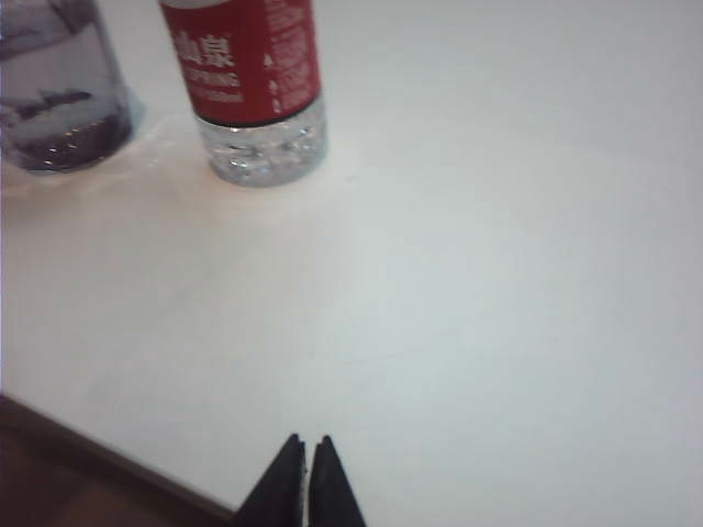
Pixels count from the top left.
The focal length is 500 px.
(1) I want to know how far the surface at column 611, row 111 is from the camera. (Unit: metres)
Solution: 0.277 metres.
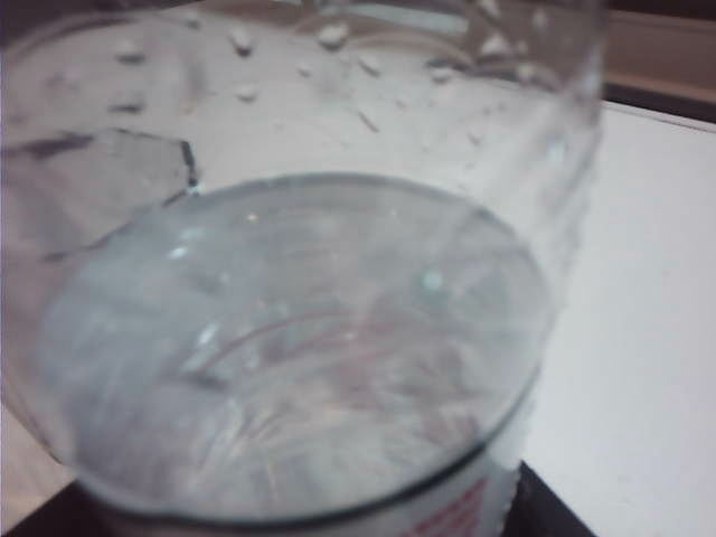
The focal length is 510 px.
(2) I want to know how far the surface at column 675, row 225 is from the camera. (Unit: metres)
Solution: 0.298 metres.
